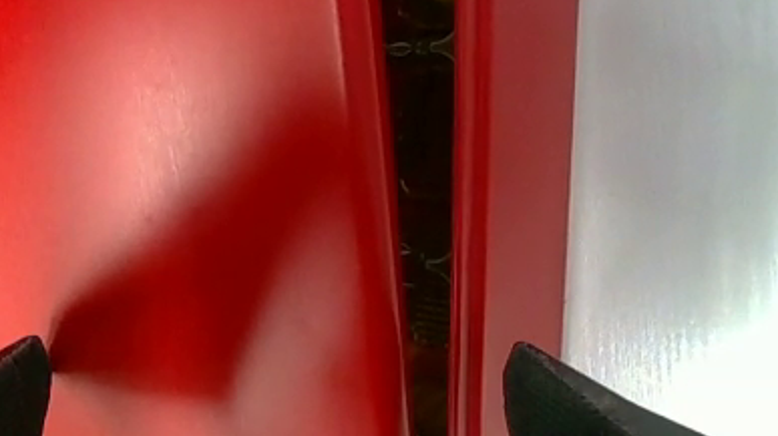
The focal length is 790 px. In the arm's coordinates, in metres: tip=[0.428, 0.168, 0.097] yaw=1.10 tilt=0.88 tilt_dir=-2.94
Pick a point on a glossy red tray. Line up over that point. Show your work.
Glossy red tray: pixel (25, 61)
Spot straight below the gripper: (273, 365)
Gap right in the image ≈ -0.028 m
Gap up in the image ≈ 0.055 m
Image right, in the arm's axes = (cos(yaw), sin(yaw)) = (cos(1.10), sin(1.10)) = (0.454, 0.891)
Image up, in the arm's axes = (-sin(yaw), cos(yaw)) = (-0.891, 0.454)
Move = gap right × image right + gap up × image up = -0.028 × (0.454, 0.891) + 0.055 × (-0.891, 0.454) = (-0.062, 0.000) m
New position = tip + move = (0.428, 0.168) + (-0.062, 0.000) = (0.366, 0.168) m
Length of the move = √((-0.062)² + 0.000²) = 0.062 m
Already lined up (within 0.02 m)? 0.062 ≥ 0.02, so no
